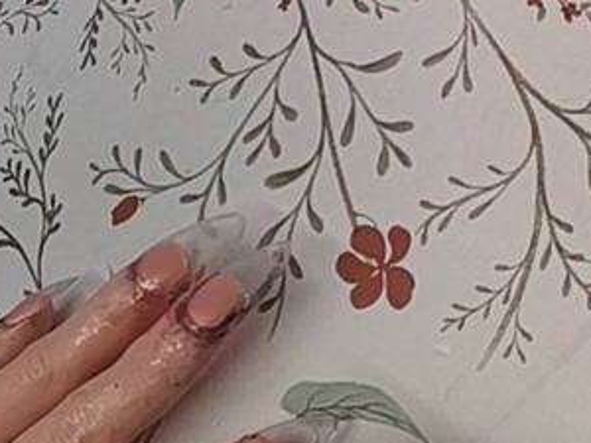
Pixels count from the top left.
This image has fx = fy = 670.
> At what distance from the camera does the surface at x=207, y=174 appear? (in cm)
16.6 centimetres
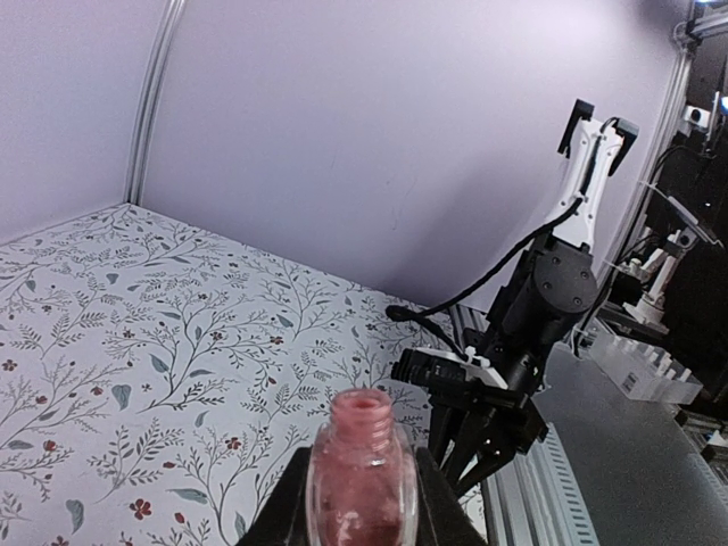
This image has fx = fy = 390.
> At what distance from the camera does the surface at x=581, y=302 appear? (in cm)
26.4 centimetres
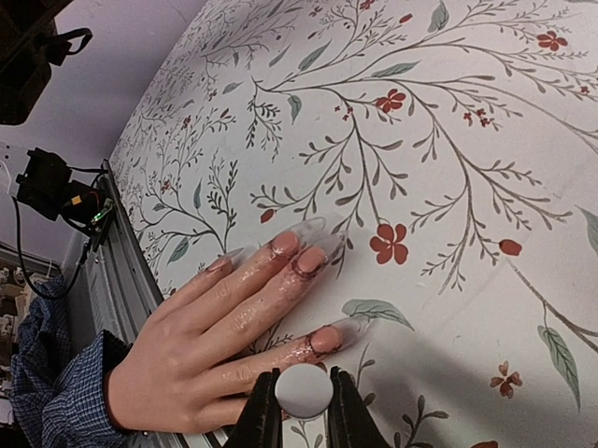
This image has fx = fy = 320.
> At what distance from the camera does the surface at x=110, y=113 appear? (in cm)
58.7 centimetres
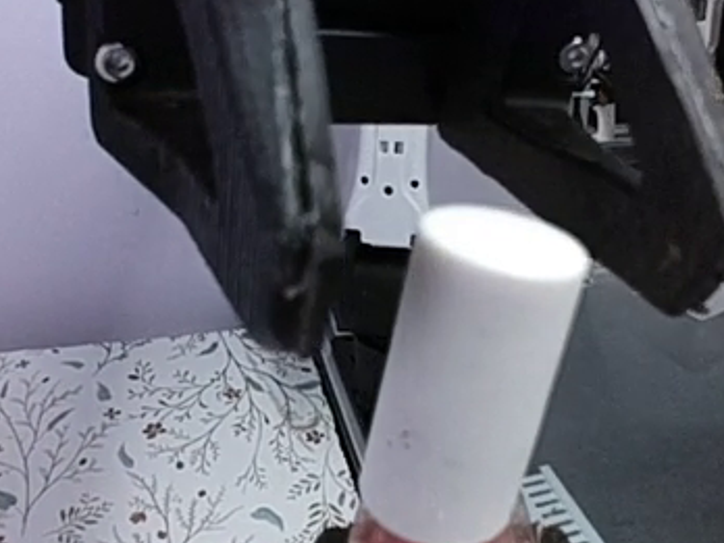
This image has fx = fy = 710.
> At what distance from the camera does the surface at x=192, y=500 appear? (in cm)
47.3 centimetres
